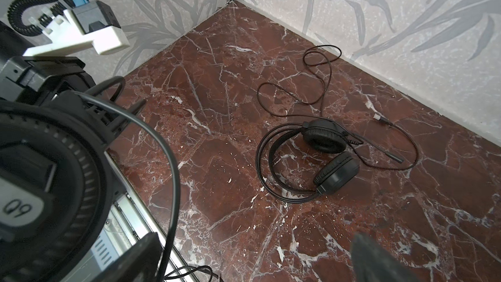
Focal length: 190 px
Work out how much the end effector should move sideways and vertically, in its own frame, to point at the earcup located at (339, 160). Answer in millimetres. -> right: 183, then down: 145
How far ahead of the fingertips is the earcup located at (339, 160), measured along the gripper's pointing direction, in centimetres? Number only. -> 26.8
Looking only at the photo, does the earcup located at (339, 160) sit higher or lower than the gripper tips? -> higher
